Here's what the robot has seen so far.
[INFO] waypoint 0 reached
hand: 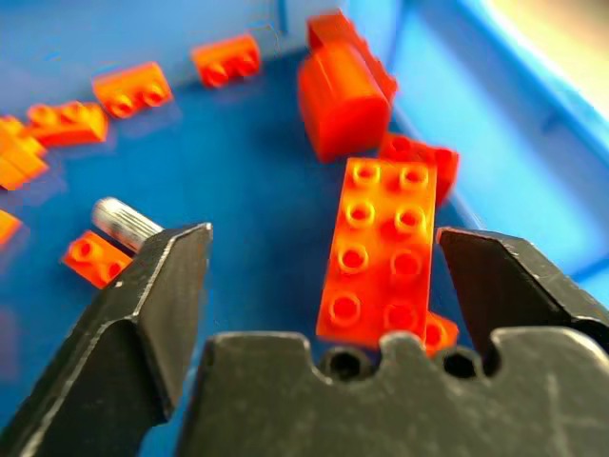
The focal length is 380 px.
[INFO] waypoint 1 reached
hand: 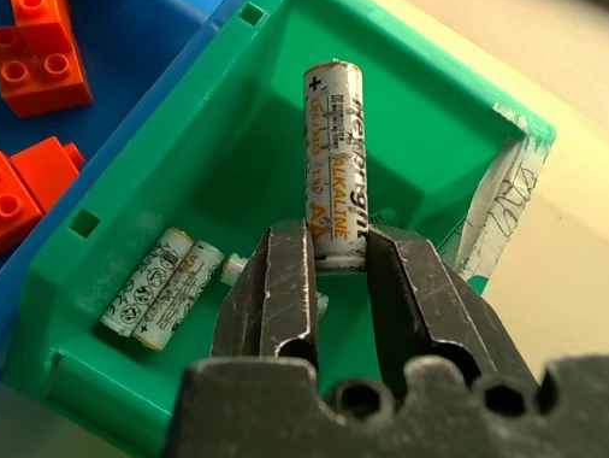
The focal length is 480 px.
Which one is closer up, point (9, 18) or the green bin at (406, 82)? Going with the green bin at (406, 82).
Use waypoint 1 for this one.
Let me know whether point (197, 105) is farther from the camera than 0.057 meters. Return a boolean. true
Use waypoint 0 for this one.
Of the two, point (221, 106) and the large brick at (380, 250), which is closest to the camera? The large brick at (380, 250) is nearer.
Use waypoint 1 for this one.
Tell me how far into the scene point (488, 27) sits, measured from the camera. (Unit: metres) Estimated at 0.262 meters.
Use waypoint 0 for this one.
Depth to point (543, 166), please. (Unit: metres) That's 0.109 meters.
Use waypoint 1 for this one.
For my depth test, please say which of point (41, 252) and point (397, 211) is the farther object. That would be point (397, 211).
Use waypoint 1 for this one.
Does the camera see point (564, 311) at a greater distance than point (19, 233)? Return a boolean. true
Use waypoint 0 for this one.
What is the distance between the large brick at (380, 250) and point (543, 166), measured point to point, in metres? approx 0.055 meters
